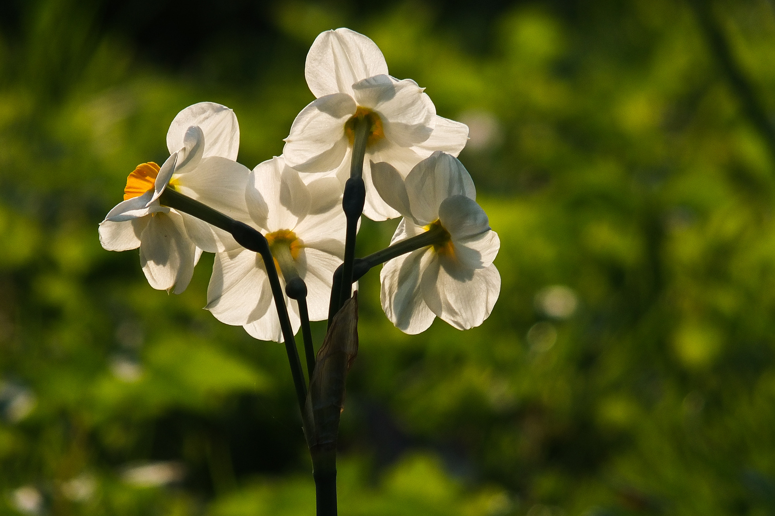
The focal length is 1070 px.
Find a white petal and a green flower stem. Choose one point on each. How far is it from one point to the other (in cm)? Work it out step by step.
White petal: pixel (341, 61), depth ~ 26.9 cm
Green flower stem: pixel (266, 254), depth ~ 24.6 cm
Difference across the image ~ 5.1 cm
Depth difference = 26.9 - 24.6 = 2.3 cm
Total distance = sqrt(difference across the image**2 + depth difference**2) = sqrt(5.1**2 + 2.3**2) = 5.6 cm
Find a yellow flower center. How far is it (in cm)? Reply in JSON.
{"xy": [143, 180], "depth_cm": 27.3}
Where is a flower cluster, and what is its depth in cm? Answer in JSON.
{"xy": [313, 202], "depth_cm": 26.7}
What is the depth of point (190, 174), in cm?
26.3
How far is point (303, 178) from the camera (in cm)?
27.1
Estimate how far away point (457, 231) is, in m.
0.257
